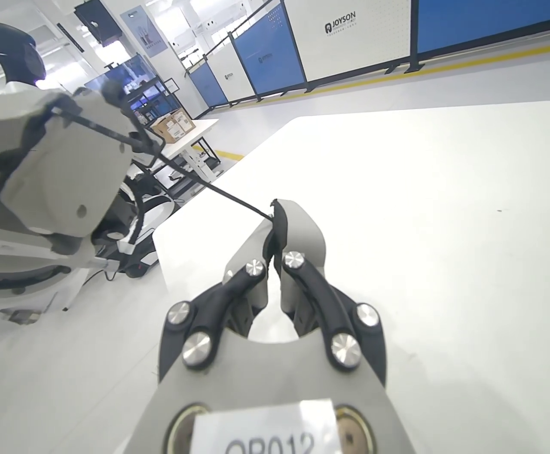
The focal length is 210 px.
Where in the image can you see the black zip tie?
(232, 197)

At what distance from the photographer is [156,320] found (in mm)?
1248

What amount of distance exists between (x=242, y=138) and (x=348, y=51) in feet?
5.06

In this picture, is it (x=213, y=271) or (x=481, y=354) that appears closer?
(x=481, y=354)

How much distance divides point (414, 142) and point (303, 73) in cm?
298.0

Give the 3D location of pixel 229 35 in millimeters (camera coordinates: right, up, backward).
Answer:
(-745, 2817, -2921)

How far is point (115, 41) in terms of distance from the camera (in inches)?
137.65

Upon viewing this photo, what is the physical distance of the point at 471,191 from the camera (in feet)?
0.77

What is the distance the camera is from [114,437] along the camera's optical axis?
3.003 ft

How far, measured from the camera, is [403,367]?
0.523ft

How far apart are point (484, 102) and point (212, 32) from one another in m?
4.94

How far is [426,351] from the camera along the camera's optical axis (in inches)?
6.31

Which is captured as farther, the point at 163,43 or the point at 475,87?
the point at 163,43

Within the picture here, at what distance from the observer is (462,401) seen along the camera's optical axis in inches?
5.31

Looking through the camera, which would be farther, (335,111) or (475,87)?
(335,111)

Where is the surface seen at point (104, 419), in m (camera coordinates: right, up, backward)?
(-0.920, -1.061, -0.992)

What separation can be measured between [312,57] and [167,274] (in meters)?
3.03

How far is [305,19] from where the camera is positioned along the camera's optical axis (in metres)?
2.15
